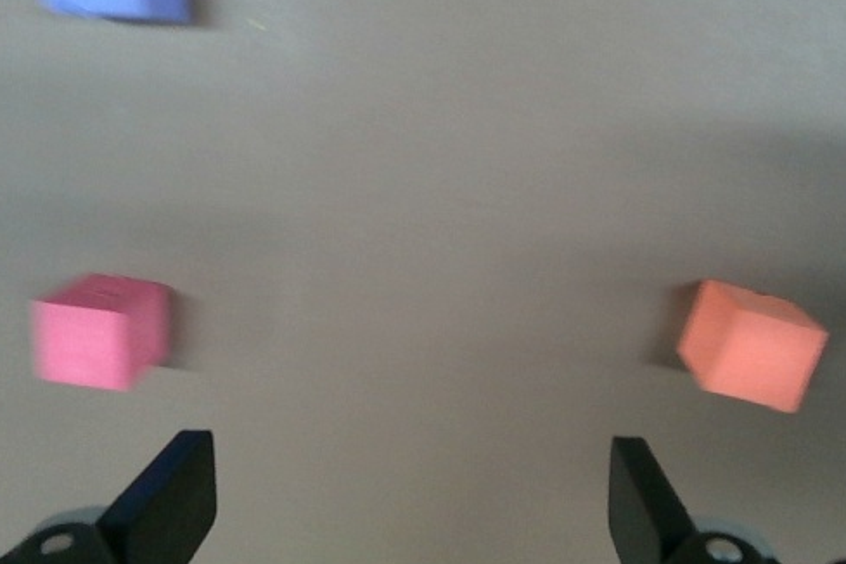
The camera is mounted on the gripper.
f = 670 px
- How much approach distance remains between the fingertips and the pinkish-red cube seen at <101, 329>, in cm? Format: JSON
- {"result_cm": 28.4}
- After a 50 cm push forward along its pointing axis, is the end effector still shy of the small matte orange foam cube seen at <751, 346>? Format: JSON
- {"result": false}
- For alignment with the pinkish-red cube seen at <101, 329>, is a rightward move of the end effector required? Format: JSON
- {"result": false}
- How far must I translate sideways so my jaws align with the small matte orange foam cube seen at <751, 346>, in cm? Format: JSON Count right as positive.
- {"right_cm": 20.0}
